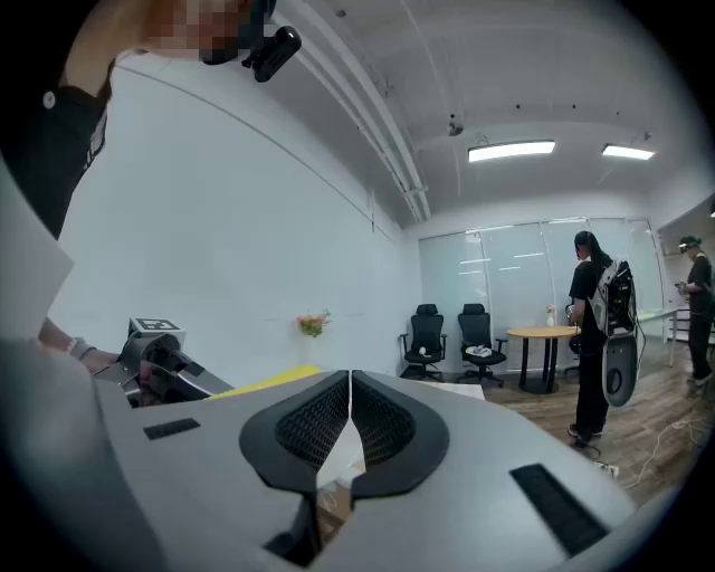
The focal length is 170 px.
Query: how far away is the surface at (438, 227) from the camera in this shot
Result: 2.73m.
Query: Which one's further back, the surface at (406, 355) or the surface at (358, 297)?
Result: Probably the surface at (406, 355).
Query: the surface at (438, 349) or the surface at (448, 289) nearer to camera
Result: That's the surface at (438, 349).
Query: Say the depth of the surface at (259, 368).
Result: Estimated at 0.72m.
